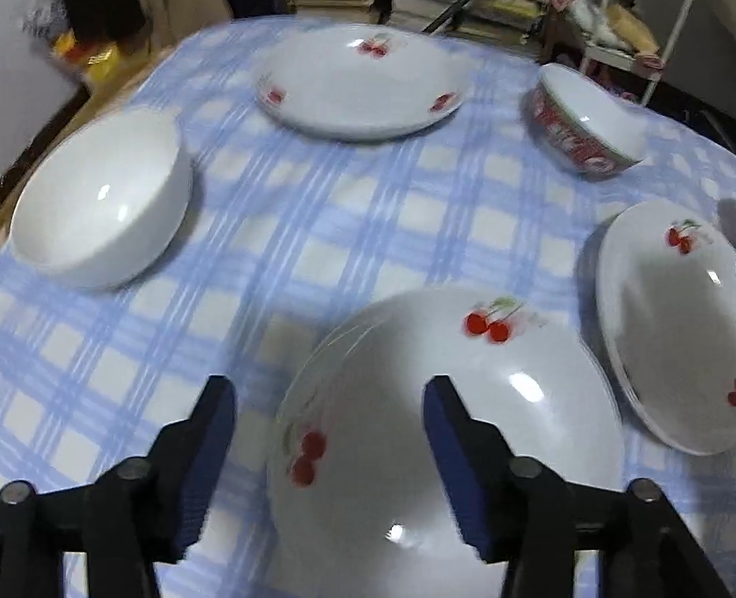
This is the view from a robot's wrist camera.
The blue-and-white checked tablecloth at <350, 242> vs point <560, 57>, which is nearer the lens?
the blue-and-white checked tablecloth at <350, 242>
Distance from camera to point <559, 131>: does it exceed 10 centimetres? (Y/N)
Y
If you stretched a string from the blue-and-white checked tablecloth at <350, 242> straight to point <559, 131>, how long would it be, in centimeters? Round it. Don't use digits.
eighteen centimetres
